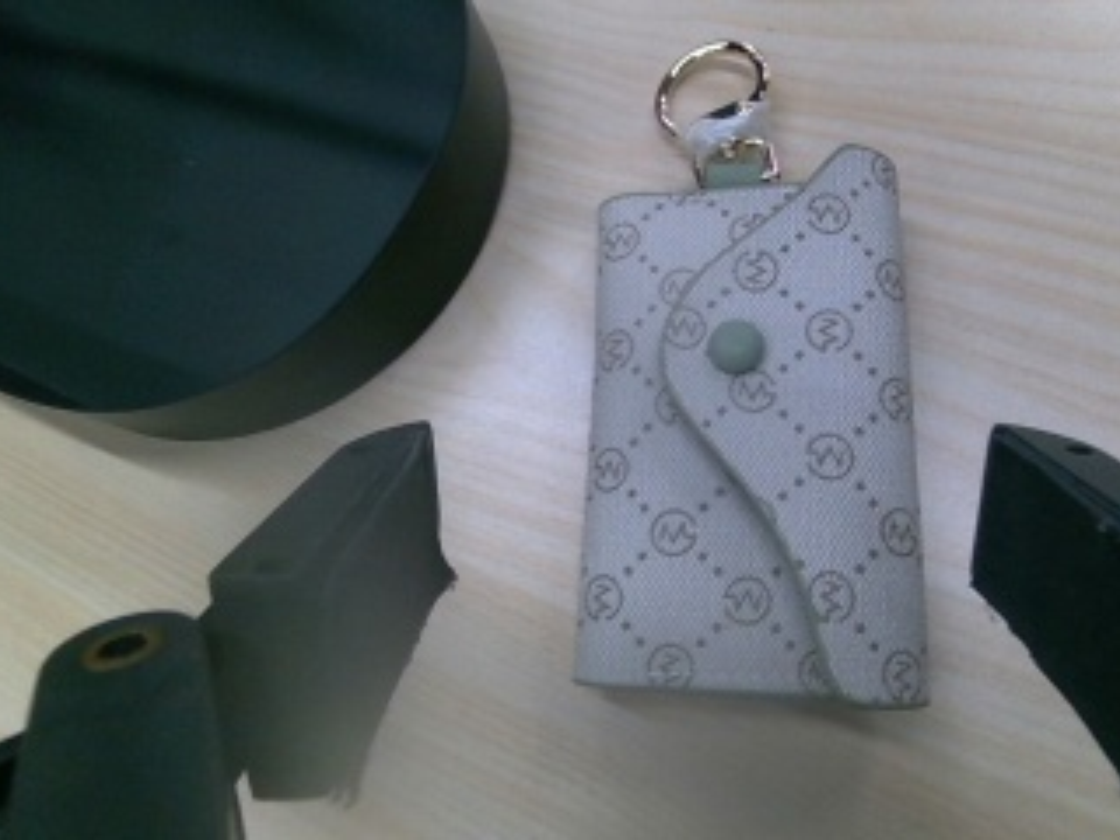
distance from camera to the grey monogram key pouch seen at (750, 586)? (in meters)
0.138m from the camera.
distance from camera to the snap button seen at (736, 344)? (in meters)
0.141m from the camera.
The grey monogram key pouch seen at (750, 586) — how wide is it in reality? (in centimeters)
6.1cm
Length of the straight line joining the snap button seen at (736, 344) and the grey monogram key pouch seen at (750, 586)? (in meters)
About 0.044m.
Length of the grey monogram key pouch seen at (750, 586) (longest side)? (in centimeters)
Looks like 9.9cm.
